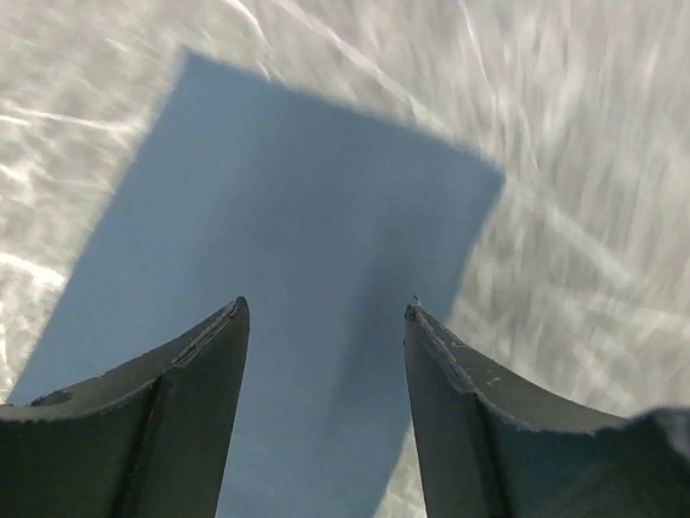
### Is pixel (494, 459) further away from the camera than pixel (115, 363)? Answer yes or no.
No

### Tell me the distance from the camera to pixel (124, 104).
0.34 m

### Camera distance of pixel (82, 136)?
0.34 m

